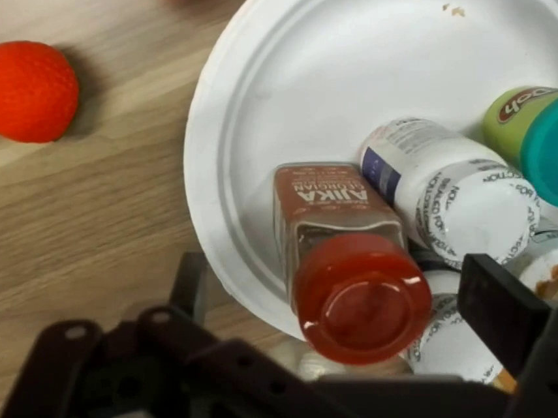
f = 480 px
**Give an estimate of the distance between the white plate at pixel (386, 57) and the orange plushie at pixel (20, 94). I need it in cm.**
16.4

**In this picture, how far from the camera is the spot at pixel (502, 229) in cm?**
17.2

**What's the depth of the orange plushie at pixel (20, 94) in this frame in cm?**
18.5

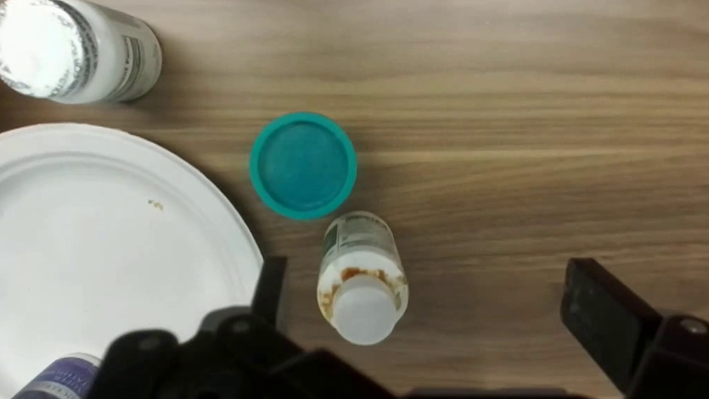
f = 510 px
**Give an estimate of the distance between the small-capped white bottle at pixel (365, 278) and the spot at pixel (559, 13). I need it in cm.**
17.9

**In this picture, how far from the camera is the small-capped white bottle at pixel (365, 278) in cm?**
21.8

**What's the depth of the spot at pixel (548, 369) in this frame in cm?**
32.6

